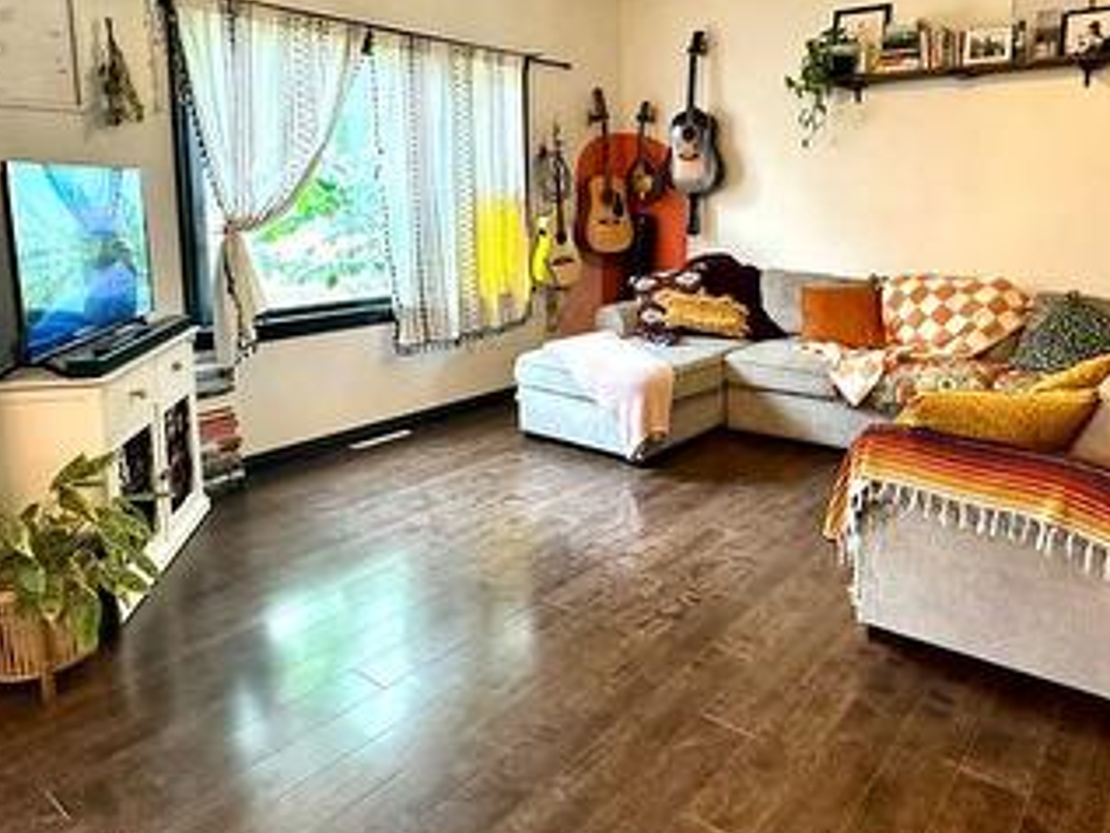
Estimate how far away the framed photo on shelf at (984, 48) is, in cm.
426.2
